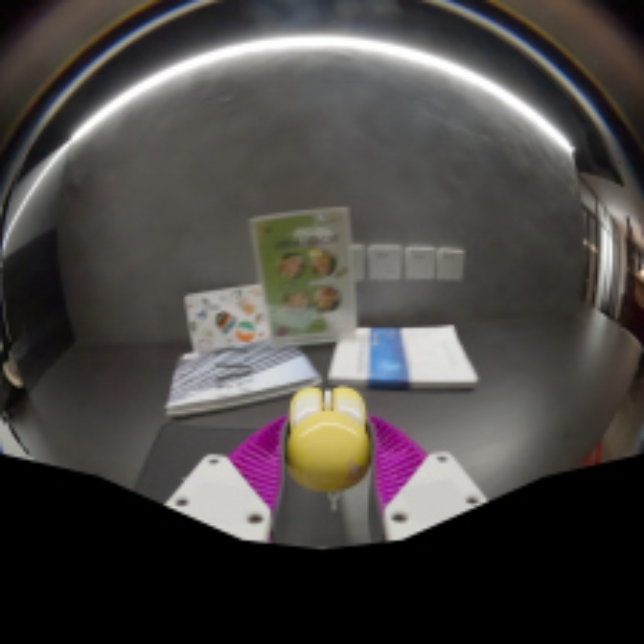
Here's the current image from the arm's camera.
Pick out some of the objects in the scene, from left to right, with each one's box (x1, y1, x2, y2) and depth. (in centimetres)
1. black mouse pad: [135, 423, 345, 546], 22.3 cm
2. striped paperback book: [167, 342, 322, 417], 48.7 cm
3. white patterned card: [184, 285, 270, 354], 62.5 cm
4. white book with blue band: [328, 325, 477, 388], 52.3 cm
5. white wall socket: [351, 244, 365, 282], 61.8 cm
6. white wall socket: [368, 244, 402, 282], 63.0 cm
7. white wall socket: [405, 247, 437, 279], 63.9 cm
8. white wall socket: [437, 247, 466, 282], 64.3 cm

